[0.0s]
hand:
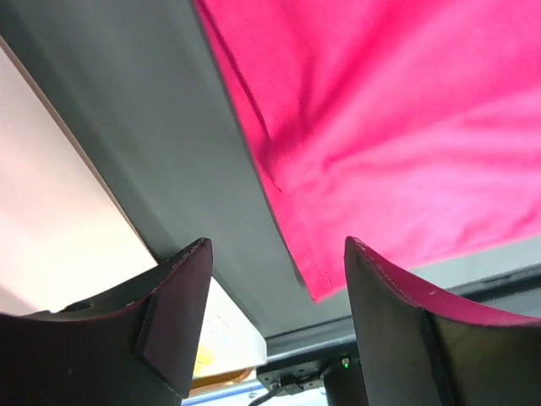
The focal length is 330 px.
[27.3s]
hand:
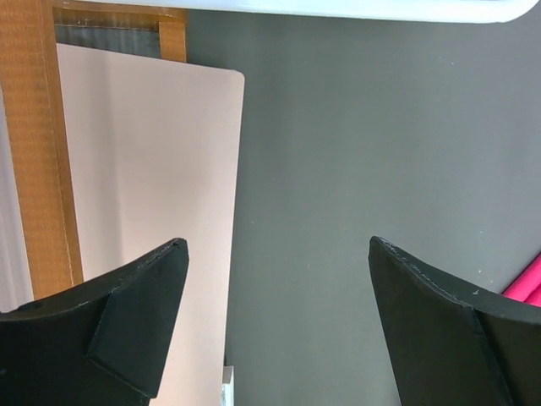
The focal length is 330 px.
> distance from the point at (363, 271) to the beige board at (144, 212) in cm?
Around 22.2 cm
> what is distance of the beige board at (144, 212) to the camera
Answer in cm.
Around 26.1 cm
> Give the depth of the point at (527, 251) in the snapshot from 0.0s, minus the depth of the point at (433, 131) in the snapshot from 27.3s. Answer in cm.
-5.1 cm
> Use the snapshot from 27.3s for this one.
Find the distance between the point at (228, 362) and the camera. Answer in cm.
Around 33.7 cm
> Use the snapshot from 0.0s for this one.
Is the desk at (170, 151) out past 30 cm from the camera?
No
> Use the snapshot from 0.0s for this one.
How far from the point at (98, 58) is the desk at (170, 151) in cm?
Around 5.7 cm
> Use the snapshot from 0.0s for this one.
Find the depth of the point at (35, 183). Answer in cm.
Around 15.5 cm
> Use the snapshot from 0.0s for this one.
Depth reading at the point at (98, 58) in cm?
Around 15.4 cm
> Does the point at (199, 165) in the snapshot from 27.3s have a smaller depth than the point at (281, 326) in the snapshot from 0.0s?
Yes
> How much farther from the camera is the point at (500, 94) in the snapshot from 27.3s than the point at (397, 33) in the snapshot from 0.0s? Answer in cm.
17.8 cm
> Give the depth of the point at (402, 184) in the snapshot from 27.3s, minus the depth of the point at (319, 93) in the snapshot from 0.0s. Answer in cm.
16.4 cm
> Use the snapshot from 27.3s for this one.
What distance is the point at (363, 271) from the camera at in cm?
Around 34.3 cm
